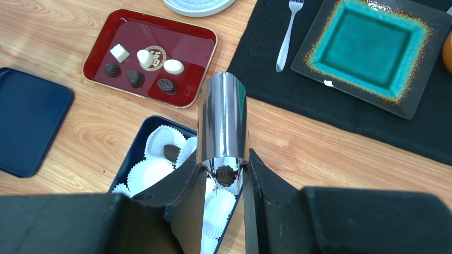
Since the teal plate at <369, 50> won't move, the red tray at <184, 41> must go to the right in the image to meet it.
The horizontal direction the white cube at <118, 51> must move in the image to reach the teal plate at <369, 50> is right.
